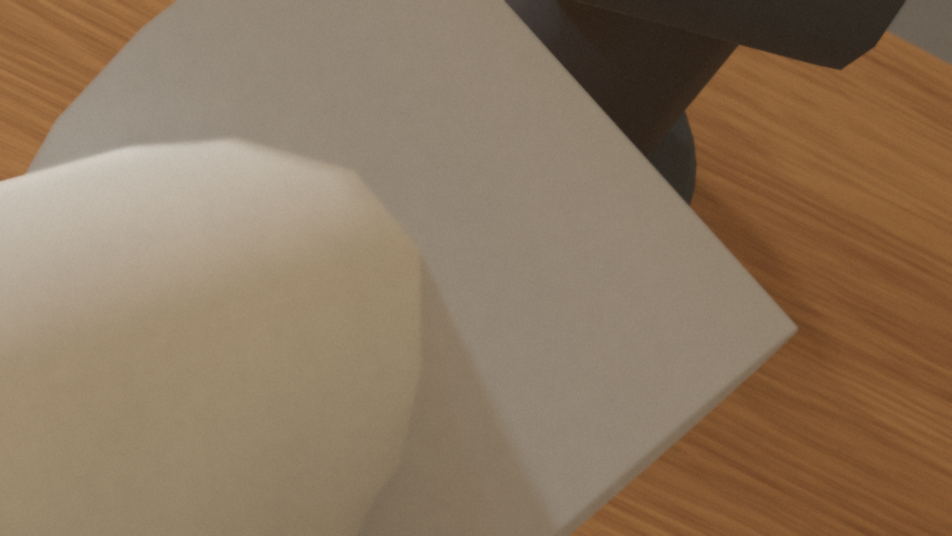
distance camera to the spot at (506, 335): 20.4 centimetres
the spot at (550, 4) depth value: 55.2 centimetres
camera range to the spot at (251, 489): 18.9 centimetres
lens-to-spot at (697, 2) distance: 50.7 centimetres
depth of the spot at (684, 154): 63.4 centimetres
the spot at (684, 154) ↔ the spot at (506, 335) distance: 43.7 centimetres
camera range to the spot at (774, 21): 51.2 centimetres
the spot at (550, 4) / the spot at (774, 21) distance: 6.8 centimetres
